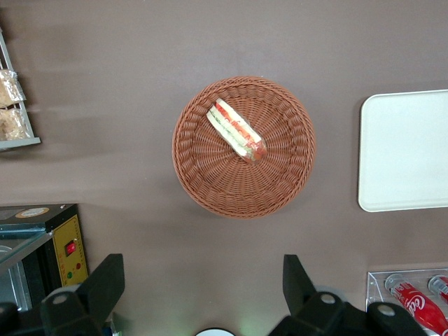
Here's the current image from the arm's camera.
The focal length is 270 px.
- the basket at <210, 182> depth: 61.3 centimetres
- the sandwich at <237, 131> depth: 49.7 centimetres
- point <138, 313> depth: 70.1 centimetres
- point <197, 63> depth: 57.2 centimetres
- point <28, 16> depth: 55.5 centimetres
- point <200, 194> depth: 58.9 centimetres
